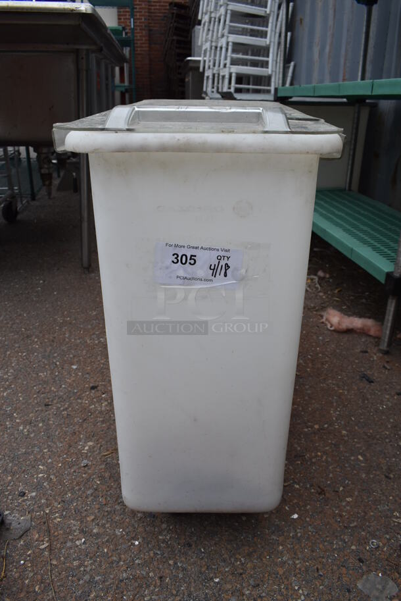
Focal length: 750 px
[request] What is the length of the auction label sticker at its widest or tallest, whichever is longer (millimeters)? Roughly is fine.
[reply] It comes to about 122 mm.
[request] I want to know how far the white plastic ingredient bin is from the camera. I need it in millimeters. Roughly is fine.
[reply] I'd estimate 1055 mm.
